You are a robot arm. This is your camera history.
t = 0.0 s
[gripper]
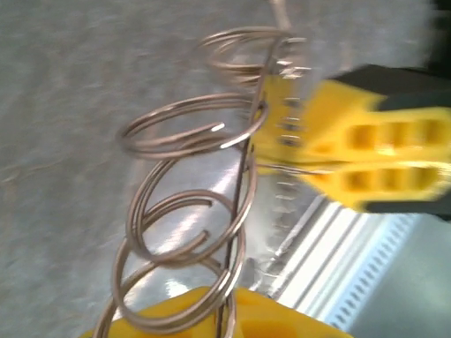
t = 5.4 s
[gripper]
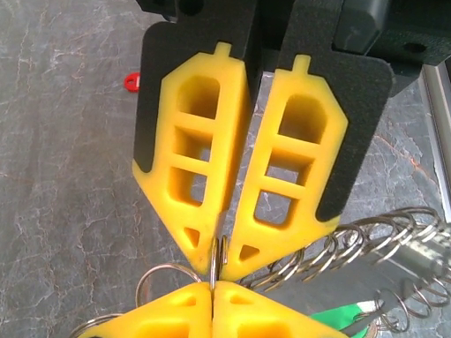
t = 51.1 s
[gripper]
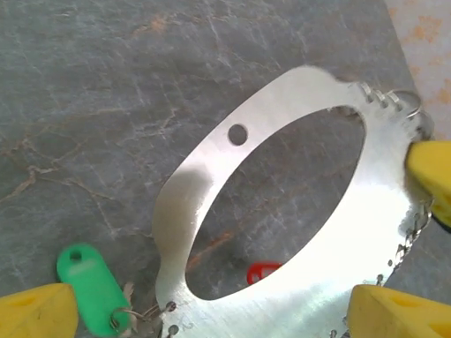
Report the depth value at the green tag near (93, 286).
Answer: 15.7cm
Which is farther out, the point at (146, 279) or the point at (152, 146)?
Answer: the point at (152, 146)
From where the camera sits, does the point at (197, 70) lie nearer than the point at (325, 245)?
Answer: no
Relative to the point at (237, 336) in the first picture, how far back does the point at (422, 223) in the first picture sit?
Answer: 41.8cm
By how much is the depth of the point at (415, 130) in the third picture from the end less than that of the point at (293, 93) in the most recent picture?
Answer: 2.4cm
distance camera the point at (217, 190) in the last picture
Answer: 14.0cm
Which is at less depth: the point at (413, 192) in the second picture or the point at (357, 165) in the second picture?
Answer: the point at (357, 165) in the second picture
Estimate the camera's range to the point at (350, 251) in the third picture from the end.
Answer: 42.8cm
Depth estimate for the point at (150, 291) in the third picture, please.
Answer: 19.6cm
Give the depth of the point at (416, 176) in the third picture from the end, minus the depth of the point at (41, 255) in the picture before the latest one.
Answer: -6.9cm
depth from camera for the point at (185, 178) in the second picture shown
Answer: 10.1cm
